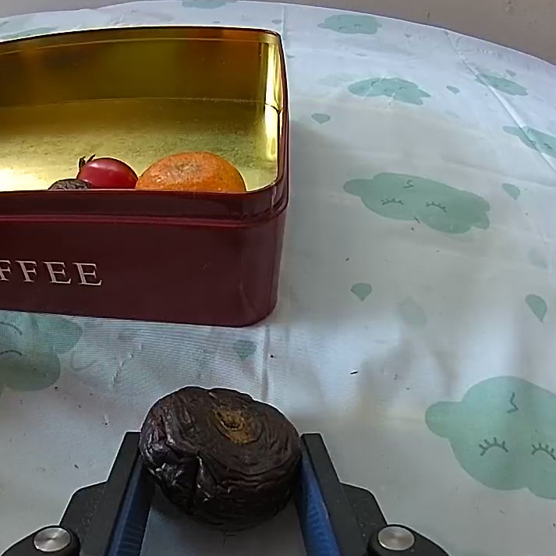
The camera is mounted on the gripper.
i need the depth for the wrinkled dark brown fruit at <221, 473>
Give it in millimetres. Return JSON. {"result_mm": 102}
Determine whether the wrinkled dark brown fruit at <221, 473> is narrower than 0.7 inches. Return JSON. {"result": false}
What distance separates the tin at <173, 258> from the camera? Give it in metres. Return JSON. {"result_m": 0.14}
